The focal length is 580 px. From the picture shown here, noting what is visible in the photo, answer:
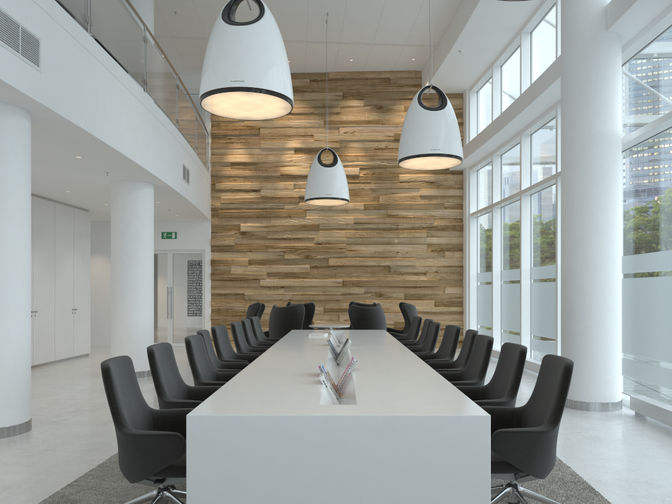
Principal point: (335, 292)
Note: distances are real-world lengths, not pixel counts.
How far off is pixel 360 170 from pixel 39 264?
740 centimetres

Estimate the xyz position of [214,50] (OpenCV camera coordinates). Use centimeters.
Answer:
(-107, -214, 515)

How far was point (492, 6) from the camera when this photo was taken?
9.77 metres

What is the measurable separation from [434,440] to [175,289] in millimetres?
12448

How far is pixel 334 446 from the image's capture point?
287 cm

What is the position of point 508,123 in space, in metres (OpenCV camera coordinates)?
(3.01, -2.94, 10.12)

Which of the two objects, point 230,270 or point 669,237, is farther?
point 230,270

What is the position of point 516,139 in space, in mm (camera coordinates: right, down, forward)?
(3390, -2866, 10913)

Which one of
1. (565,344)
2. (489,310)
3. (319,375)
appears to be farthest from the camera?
(489,310)

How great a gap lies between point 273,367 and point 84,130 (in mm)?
3627

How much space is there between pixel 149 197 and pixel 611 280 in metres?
6.82

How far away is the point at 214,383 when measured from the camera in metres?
4.67

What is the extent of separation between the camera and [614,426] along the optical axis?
5.85 m

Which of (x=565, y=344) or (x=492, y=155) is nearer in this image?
(x=565, y=344)

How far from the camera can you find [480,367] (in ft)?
15.7

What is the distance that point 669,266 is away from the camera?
20.6 ft

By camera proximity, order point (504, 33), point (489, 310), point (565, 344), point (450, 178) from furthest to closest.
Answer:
point (450, 178), point (489, 310), point (504, 33), point (565, 344)

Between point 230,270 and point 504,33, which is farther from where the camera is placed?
point 230,270

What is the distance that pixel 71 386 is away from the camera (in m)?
8.35

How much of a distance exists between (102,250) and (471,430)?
13.3 m

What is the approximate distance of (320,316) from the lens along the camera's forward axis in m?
14.2

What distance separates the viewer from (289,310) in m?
9.91

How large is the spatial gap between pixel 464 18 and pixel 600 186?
18.1ft
